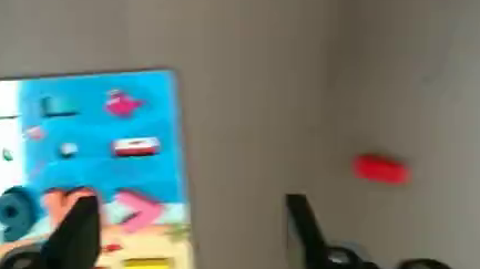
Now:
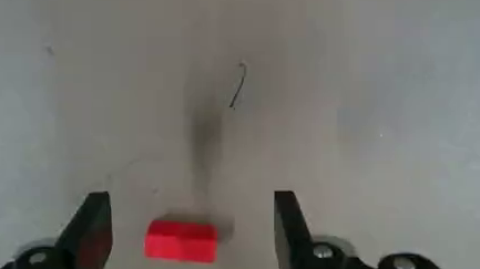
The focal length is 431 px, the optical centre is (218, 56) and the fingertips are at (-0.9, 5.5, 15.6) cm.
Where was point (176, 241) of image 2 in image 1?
[377, 167]
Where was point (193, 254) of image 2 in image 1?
[390, 177]
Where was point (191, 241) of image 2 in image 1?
[387, 168]
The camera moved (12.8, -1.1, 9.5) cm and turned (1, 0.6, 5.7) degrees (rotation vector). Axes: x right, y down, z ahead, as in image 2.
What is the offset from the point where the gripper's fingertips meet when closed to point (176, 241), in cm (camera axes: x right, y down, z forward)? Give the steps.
In image 1: (377, 167)
Lens distortion: small
Corrected for the turn = (377, 167) rotated by (-1, -0.6, -5.7) degrees = (383, 158)
Disparity in x = 383 - 176 = 207 px
Pixels from centre = 383 - 218 = 165 px
Depth = (focal length · move right - pixels from centre · move ahead) / disparity = (431 · 12.8 - 165 · 9.5) / 207 = (5516.8 - 1567.5) / 207 = 3949.3 / 207 = 19.1 cm
Right of the camera = (x - centre x) · depth / focal length = (176 - 218) · 19.1 / 431 = -1.9 cm
Down from the camera = (y - centre y) · depth / focal length = (241 - 56) · 19.1 / 431 = 8.2 cm
Offset = (right, down, depth) - fingertips = (-1.9, 8.2, 19.1) - (-0.9, 5.5, 15.6) = (-1.0, 2.7, 3.5) cm
Is that point where the fingertips would close? no
